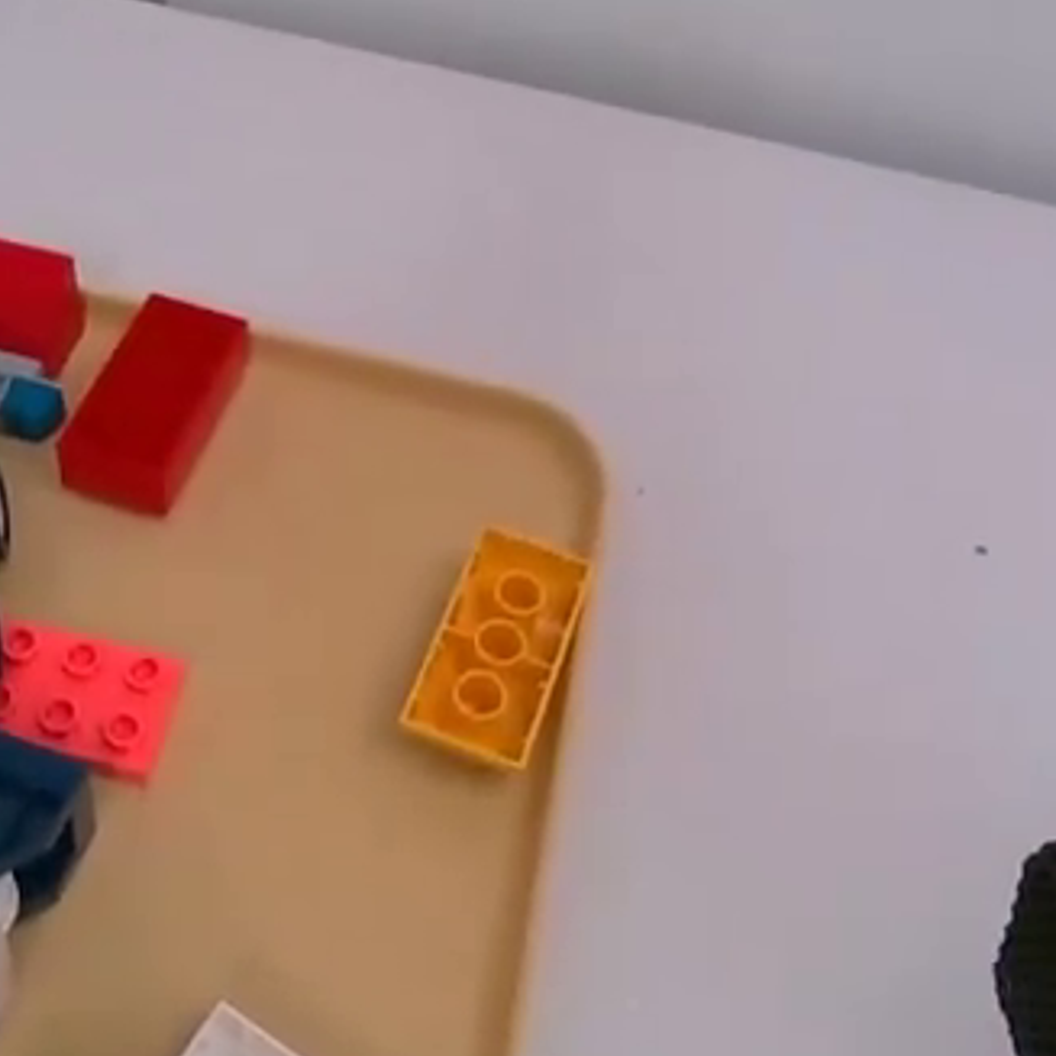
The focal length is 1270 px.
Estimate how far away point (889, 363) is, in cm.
43.0
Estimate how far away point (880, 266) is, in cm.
46.0
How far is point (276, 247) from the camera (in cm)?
43.7
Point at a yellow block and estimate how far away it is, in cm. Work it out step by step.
Location: (505, 637)
Edge pixels: (441, 625), (561, 673)
Size in the image = √((561 - 441)² + (673 - 625)²) = 129 px
Actual size ≈ 3.2 cm
Distance = focal length × actual size / size in the image = 1270 × 3.2 / 129 = 31.5 cm
